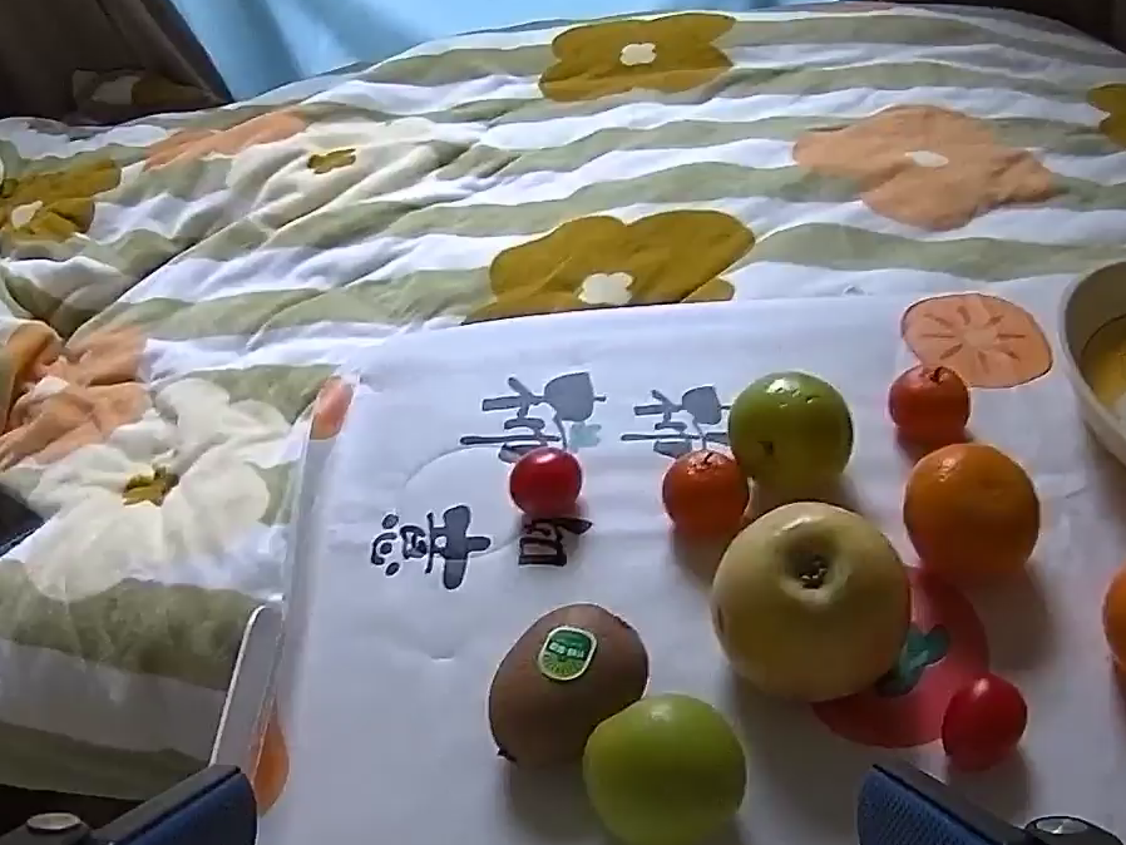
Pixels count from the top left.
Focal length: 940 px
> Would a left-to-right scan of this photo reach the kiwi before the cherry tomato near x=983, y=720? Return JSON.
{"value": "yes"}
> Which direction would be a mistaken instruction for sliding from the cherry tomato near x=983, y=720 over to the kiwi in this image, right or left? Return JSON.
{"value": "right"}
